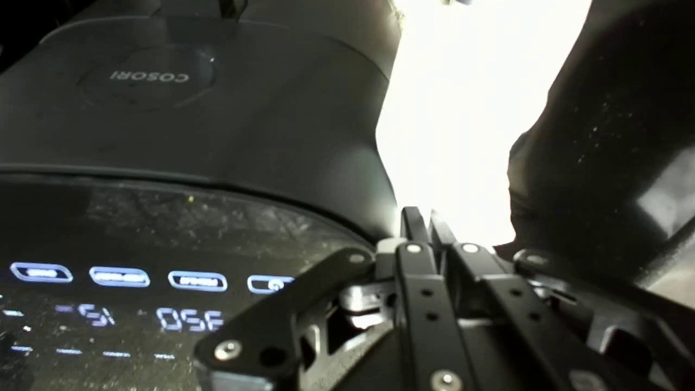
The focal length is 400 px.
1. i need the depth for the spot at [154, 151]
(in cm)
14.5
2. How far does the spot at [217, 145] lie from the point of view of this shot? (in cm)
15.1
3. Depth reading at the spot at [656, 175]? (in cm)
16.6
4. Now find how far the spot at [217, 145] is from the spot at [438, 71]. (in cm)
9.4
